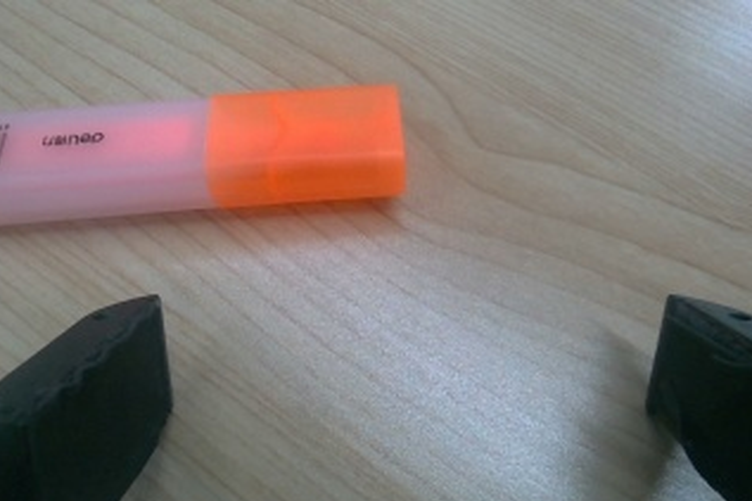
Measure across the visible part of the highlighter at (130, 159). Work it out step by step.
Real size ≈ 2.3 cm
Endpoints: (126, 106), (134, 212)
Size in pixels = √((134 - 126)² + (212 - 106)²) = 106 px
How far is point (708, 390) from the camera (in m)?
0.072
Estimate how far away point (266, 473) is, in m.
0.094
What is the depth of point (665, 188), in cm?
11.6
